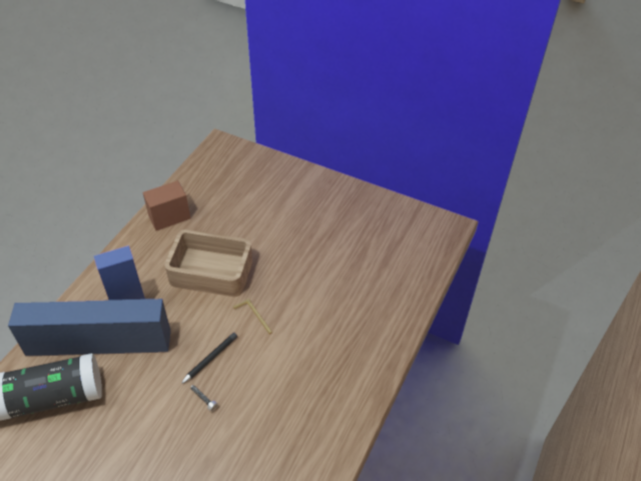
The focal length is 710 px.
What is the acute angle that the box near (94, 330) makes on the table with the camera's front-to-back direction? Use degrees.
87
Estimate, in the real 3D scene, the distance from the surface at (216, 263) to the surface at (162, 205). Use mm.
131
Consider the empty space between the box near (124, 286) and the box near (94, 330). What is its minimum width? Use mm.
26
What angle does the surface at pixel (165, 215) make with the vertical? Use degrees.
0
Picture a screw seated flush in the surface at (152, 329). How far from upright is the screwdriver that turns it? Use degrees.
90
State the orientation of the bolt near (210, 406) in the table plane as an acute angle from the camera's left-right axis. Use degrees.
43
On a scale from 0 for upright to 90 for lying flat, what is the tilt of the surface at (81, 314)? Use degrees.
90
